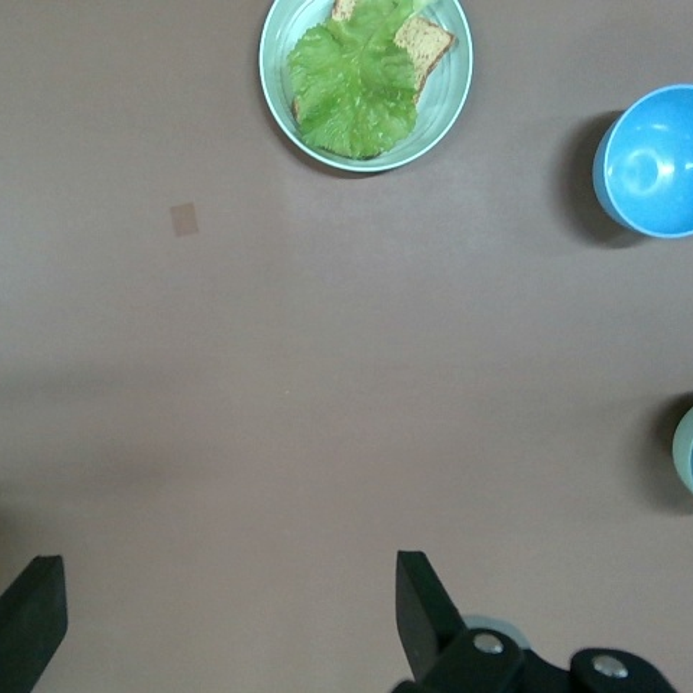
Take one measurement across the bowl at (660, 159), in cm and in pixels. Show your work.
Real size ≈ 13.1 cm
Edges: (659, 90), (659, 237)
Apparent size = 237 - 90 = 147 px
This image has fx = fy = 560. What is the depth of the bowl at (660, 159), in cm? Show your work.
Depth = focal length × real size / apparent size = 560 × 13.1 / 147 = 49.9 cm
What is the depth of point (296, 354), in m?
0.574
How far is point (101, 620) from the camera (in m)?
0.611
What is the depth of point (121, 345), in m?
0.567
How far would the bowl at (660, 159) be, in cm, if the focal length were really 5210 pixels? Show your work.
Depth = focal length × real size / apparent size = 5210 × 13.1 / 147 = 464.3 cm
